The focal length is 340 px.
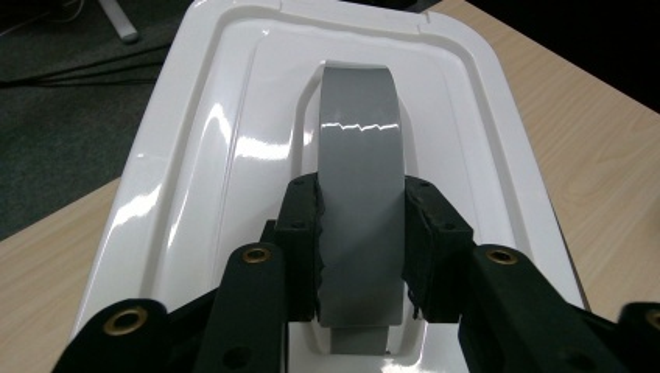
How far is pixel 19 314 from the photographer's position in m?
0.305

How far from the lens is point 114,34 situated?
1.441 m

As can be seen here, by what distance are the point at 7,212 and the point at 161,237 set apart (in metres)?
1.294

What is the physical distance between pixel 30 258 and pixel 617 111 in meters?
0.725

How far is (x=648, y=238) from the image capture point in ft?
1.202

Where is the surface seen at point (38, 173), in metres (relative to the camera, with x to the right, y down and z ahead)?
(-0.953, -0.044, 1.093)

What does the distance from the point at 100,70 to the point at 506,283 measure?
1659 mm

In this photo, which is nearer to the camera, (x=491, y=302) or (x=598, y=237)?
(x=491, y=302)

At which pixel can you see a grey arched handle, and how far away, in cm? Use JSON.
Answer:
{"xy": [358, 202], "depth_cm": 10.0}

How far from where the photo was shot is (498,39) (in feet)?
1.739

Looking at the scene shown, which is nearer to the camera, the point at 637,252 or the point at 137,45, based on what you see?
the point at 637,252

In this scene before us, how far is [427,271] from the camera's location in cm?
7.9

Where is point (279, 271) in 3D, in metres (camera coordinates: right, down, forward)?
(-0.010, 0.017, 0.067)

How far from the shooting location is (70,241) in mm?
341

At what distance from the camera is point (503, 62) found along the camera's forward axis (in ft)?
1.650

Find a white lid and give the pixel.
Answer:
(234,140)

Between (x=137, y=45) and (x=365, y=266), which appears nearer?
(x=365, y=266)

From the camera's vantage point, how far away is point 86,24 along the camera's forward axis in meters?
1.469

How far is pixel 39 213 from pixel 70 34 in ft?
2.849
